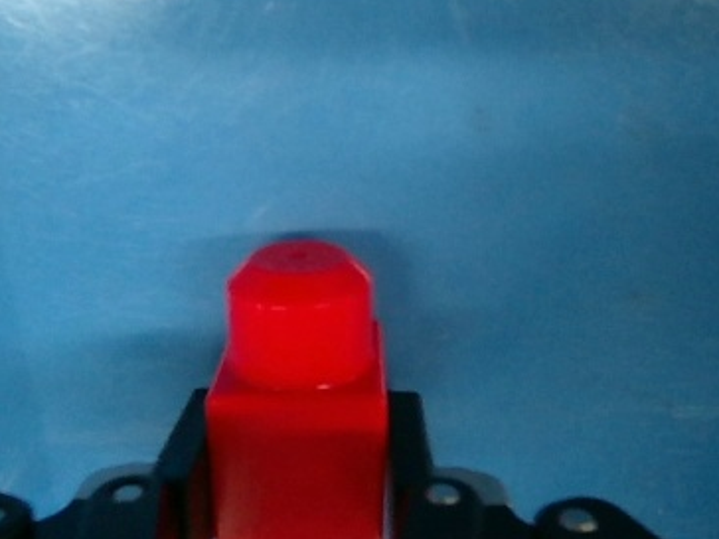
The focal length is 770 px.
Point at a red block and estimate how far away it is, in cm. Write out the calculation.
Pixel: (295, 405)
Opposite edges: (208, 408), (386, 408)
Size in the image = 386 − 208 = 178 px
Physical size ≈ 3.1 cm
Depth = focal length × physical size / size in the image = 770 × 3.1 / 178 = 13.4 cm
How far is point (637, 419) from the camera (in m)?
0.166
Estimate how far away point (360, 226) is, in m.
0.154
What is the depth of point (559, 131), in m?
0.148
